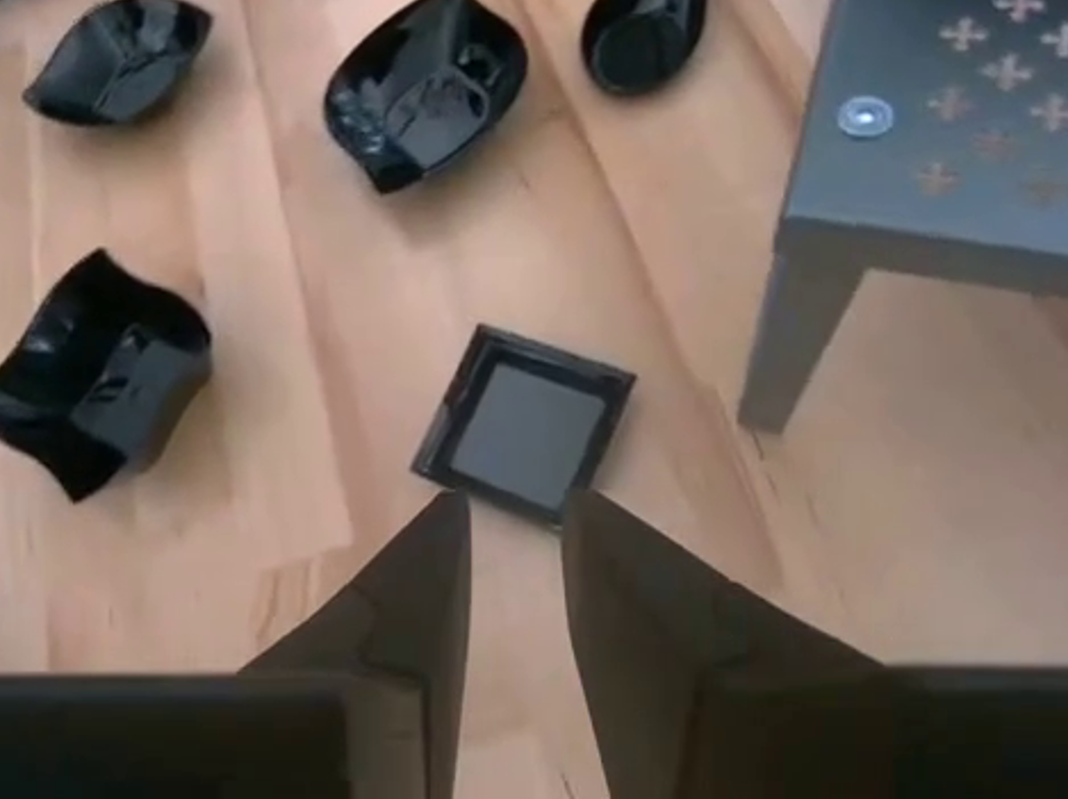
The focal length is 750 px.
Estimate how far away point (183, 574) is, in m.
0.295
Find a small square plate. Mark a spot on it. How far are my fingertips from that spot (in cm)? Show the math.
Where the fingertips would meet: pixel (521, 520), depth ≈ 10.9 cm
Small square plate: pixel (529, 413), depth ≈ 27.4 cm
Ahead = object depth - fingertip depth = 27.4 - 10.9 = 16.5 cm
Right of the fingertips ≈ 1.9 cm
Down from the fingertips ≈ -1.2 cm
Total distance = sqrt(ahead^2 + right^2 + down^2) = sqrt(16.5^2 + 1.9^2 + (-1.2)^2) = 16.7 cm
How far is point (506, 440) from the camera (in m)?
0.273
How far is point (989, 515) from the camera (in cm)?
22.9
